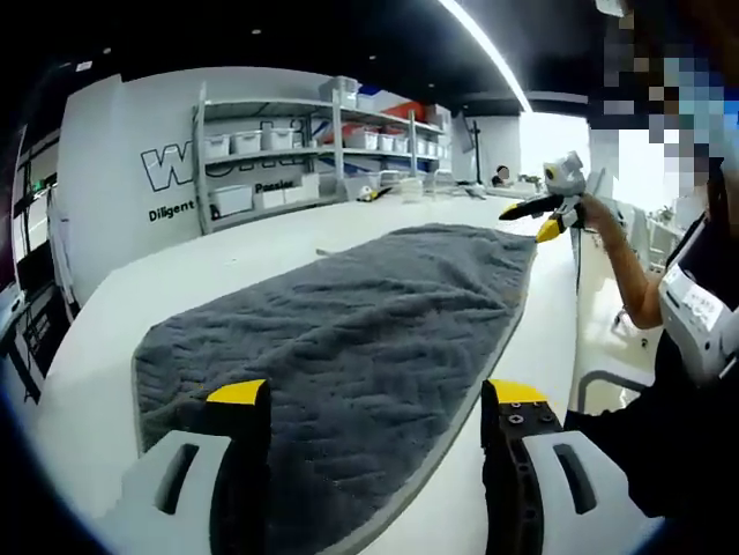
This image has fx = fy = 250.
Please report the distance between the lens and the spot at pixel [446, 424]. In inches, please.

5in

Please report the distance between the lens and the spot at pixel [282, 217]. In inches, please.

41in

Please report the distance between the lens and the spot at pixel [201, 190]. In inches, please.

61in

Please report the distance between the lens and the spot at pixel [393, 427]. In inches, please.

5in

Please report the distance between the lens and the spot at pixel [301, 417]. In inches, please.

5in

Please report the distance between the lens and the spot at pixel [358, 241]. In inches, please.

21in

